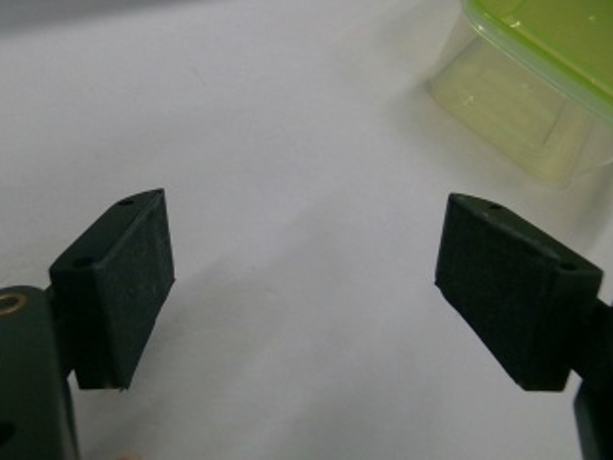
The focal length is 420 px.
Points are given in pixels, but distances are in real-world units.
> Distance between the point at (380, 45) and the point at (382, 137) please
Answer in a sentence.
The real-world distance between the point at (380, 45) and the point at (382, 137) is approximately 71 millimetres.
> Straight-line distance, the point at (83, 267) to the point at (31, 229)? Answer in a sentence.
The 3D distance between the point at (83, 267) and the point at (31, 229) comes to 67 millimetres.
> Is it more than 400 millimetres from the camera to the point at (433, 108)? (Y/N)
N.
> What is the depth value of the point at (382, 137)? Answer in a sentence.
The point at (382, 137) is at a depth of 194 millimetres.
